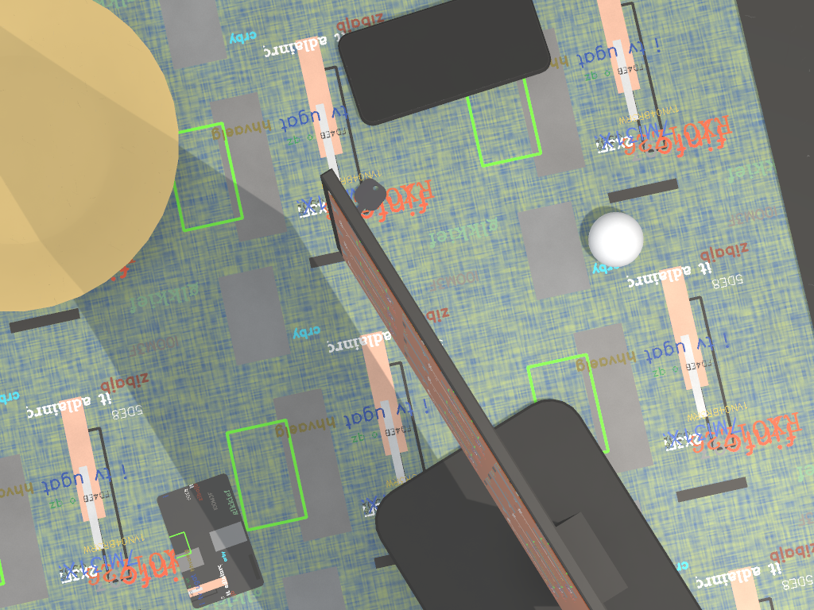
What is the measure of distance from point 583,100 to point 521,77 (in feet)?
0.160

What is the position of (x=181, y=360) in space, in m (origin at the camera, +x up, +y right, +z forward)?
(-0.041, -0.164, 1.973)

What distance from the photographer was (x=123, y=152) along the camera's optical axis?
6.502ft

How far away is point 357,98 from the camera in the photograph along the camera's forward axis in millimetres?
1984

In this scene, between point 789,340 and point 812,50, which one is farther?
point 812,50

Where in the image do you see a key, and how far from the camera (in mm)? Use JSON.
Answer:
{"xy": [370, 195], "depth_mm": 1982}

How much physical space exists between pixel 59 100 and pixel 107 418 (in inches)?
9.33

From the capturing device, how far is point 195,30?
78.68 inches

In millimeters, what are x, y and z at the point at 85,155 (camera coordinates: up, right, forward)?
(110, -235, 1985)

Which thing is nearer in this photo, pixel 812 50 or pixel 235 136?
pixel 235 136

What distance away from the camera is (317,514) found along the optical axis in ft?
6.433

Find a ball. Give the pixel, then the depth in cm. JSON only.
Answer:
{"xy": [615, 239], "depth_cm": 194.1}

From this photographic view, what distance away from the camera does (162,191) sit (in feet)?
6.443

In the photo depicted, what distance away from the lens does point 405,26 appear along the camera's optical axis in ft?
6.528

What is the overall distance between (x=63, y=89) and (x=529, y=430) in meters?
0.424

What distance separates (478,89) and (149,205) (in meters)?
0.255

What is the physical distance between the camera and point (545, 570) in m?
1.742

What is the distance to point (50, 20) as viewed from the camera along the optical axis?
6.513 ft
